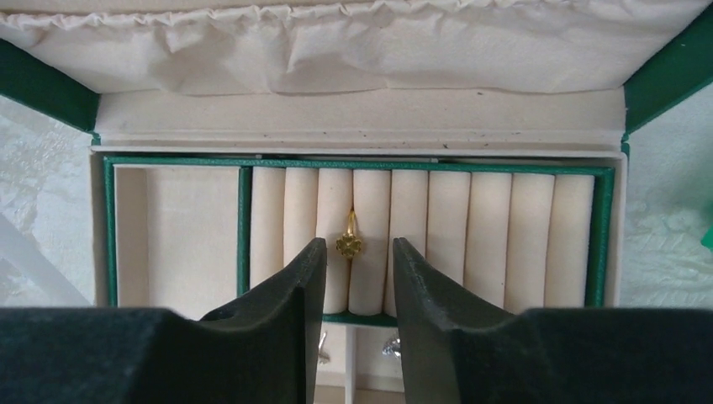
[INFO] the box at <176, 143> left-right relation to gripper: left
[INFO] forward gap from the jaw tips along the approach axis to the box at <176, 143>: 3.9 cm
